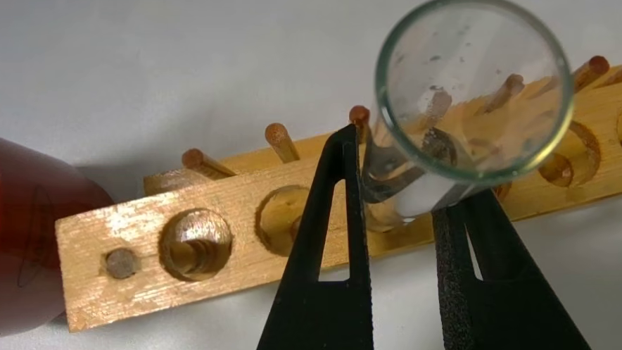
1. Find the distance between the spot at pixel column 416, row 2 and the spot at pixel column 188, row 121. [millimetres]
140
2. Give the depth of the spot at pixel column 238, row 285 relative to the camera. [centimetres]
13.8
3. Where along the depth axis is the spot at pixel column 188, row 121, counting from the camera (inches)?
9.6
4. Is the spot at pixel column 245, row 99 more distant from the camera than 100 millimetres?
Yes.
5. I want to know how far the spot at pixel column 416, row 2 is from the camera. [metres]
0.244
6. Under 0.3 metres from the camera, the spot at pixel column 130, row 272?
Yes.
